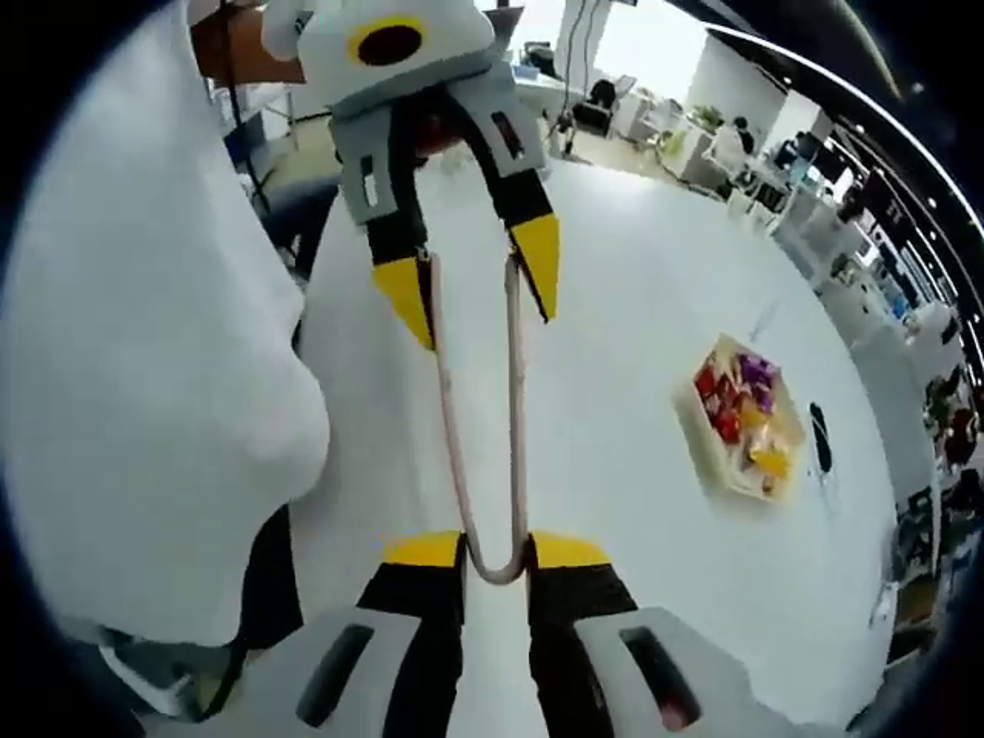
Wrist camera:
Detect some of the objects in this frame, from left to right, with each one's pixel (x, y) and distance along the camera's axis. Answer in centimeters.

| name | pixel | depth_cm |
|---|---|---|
| red wrapped candy | [704, 382] | 29.3 |
| red wrapped candy | [726, 422] | 27.6 |
| red wrapped candy | [726, 389] | 29.8 |
| yellow wrapped candy | [751, 415] | 27.4 |
| purple wrapped candy | [755, 369] | 31.1 |
| purple wrapped candy | [761, 394] | 30.4 |

